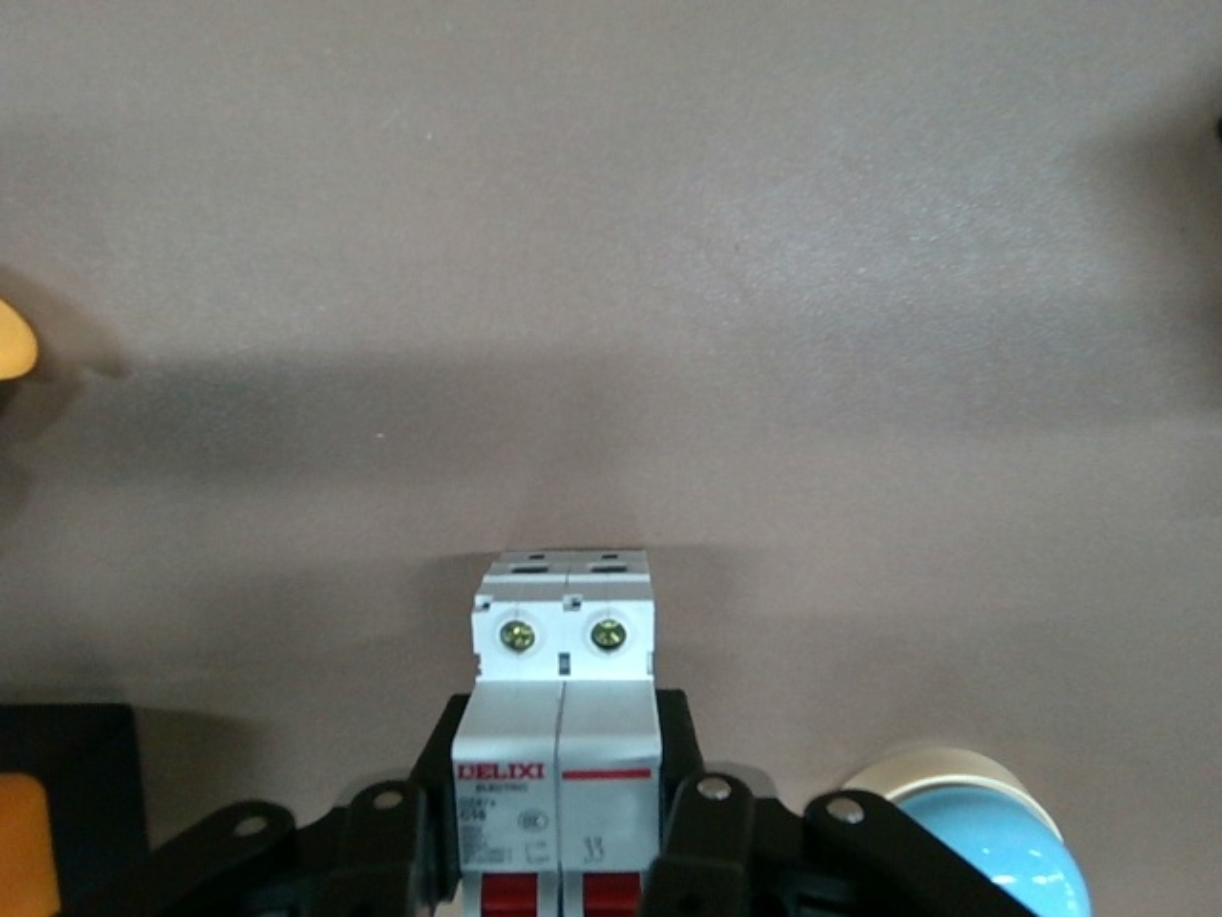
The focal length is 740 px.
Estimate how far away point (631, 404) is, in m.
0.182
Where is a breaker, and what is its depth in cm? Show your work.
Pixel: (558, 744)
Endpoints: (457, 733), (659, 733)
Size in the image = 659 - 457 = 202 px
Physical size ≈ 3.6 cm
Distance = focal length × physical size / size in the image = 740 × 3.6 / 202 = 13.2 cm
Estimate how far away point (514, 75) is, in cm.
16.9
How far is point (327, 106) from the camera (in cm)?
16.9
